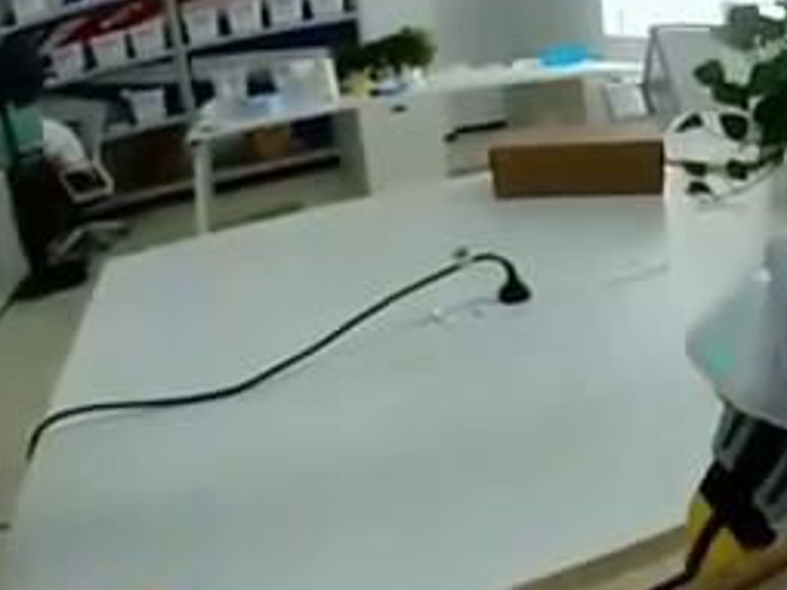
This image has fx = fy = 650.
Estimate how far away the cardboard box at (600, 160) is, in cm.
112.3
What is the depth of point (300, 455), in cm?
51.5
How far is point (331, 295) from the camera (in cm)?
81.8
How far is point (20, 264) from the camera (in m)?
3.68
